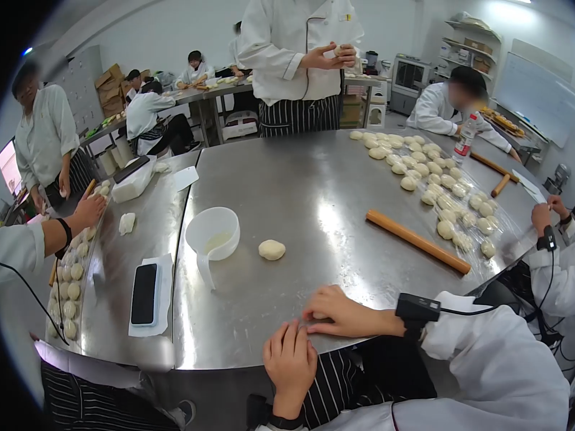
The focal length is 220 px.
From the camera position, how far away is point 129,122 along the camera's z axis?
127.5cm

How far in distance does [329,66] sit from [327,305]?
0.675m

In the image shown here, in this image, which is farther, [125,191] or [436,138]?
[436,138]

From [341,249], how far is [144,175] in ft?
2.236

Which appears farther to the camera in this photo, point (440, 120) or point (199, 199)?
point (440, 120)

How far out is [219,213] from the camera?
44.5cm

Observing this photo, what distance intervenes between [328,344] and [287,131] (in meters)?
0.777

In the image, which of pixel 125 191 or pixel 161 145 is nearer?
pixel 125 191

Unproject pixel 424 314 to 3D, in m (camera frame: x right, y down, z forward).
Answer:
(0.191, 0.142, 0.245)

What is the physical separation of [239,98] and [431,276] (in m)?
2.706

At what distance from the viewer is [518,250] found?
1.274ft

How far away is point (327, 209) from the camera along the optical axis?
55.0cm

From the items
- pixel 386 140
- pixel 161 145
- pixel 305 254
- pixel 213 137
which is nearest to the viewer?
pixel 305 254

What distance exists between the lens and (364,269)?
0.425 m

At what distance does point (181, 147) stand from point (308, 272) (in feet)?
6.653

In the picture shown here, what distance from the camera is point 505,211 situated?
1.542 ft

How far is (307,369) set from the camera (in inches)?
11.19

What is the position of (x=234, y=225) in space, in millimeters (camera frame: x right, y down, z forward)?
(-107, 19, 437)

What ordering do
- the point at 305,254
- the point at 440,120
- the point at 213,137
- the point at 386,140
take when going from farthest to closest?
the point at 213,137 → the point at 440,120 → the point at 386,140 → the point at 305,254

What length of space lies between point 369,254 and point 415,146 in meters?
0.577

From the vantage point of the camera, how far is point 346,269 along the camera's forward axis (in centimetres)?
42.8

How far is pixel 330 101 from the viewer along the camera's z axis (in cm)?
84.2

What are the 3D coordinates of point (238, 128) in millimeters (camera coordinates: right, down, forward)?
(-503, -865, 2050)
